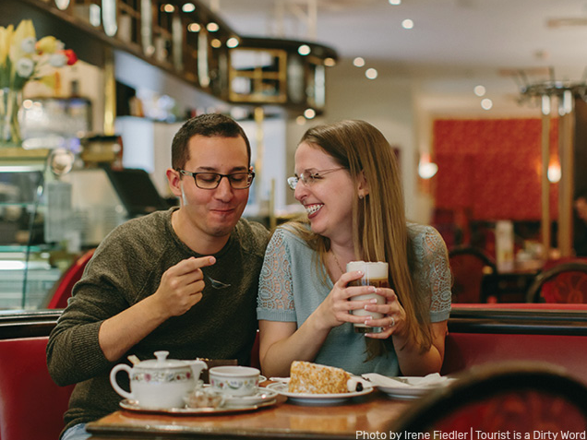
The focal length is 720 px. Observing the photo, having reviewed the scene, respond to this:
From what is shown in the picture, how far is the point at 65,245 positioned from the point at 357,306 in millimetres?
2109

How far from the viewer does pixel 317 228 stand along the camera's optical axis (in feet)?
6.11

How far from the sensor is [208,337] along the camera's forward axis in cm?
189

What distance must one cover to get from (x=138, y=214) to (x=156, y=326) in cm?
216

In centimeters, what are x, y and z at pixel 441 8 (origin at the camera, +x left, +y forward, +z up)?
(-187, 915, 267)

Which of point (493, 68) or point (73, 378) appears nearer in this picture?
point (73, 378)

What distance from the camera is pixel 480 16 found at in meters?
9.45

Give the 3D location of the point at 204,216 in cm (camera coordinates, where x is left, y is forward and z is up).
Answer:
(23, 185, 1)

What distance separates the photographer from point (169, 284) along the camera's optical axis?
156 centimetres

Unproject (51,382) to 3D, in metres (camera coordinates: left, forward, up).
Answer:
(0.69, 2.03, -0.46)

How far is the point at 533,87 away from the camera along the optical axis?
295 inches

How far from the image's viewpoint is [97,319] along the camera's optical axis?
5.83 feet

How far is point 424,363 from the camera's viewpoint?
178cm

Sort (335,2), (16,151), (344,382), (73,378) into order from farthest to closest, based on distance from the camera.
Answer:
1. (335,2)
2. (16,151)
3. (73,378)
4. (344,382)

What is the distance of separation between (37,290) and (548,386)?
2602 millimetres

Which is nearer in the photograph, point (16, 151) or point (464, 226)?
point (16, 151)

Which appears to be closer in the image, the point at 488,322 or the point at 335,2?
the point at 488,322

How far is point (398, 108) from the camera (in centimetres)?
1401

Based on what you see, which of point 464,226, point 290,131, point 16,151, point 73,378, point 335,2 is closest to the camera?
point 73,378

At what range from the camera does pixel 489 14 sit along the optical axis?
9378 millimetres

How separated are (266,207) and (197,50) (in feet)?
6.76

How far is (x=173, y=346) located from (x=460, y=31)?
30.7ft

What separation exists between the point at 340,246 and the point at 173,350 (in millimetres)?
519
